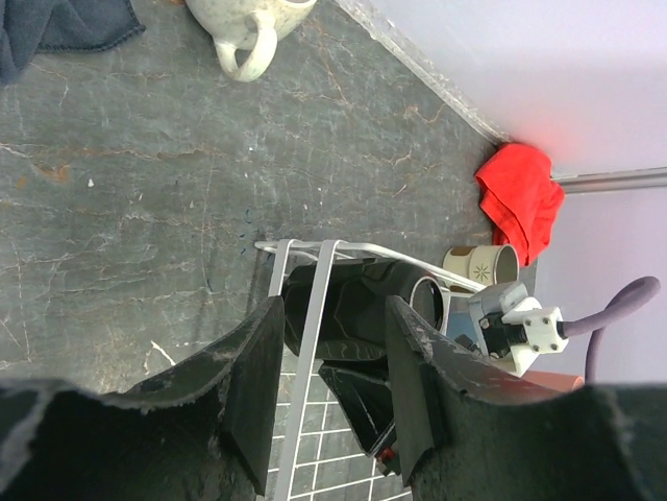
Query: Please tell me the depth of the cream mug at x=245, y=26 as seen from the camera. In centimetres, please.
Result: It's 29 centimetres away.
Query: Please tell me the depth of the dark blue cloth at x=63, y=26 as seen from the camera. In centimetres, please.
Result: It's 25 centimetres away.
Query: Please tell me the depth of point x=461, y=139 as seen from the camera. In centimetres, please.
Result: It's 62 centimetres away.
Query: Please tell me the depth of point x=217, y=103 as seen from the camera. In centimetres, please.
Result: It's 34 centimetres away.
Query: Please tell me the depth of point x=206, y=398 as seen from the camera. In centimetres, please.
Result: It's 6 centimetres away.
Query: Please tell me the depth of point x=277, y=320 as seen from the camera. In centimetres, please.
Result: It's 13 centimetres away.
